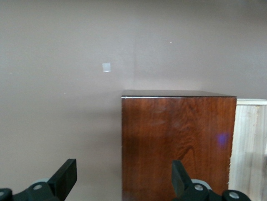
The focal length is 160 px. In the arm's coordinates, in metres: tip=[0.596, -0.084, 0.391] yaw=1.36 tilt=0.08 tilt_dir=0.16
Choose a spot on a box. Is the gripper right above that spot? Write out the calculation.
Box: pixel (175, 143)
Where the gripper would land: (127, 117)
Error right in the image ≈ 0.106 m
Error up in the image ≈ -0.060 m
Image right, in the arm's axes = (cos(yaw), sin(yaw)) = (cos(1.36), sin(1.36)) = (0.209, 0.978)
Image up, in the arm's axes = (-sin(yaw), cos(yaw)) = (-0.978, 0.209)
Move = error right · image right + error up · image up = 0.106 · (0.209, 0.978) + (-0.060) · (-0.978, 0.209) = (0.081, 0.091) m
New position = tip + move = (0.596, -0.084) + (0.081, 0.091) = (0.677, 0.007) m
Length of the move = √(0.081² + 0.091²) = 0.122 m
Lined up (within 0.02 m)? 0.122 ≥ 0.02, so no
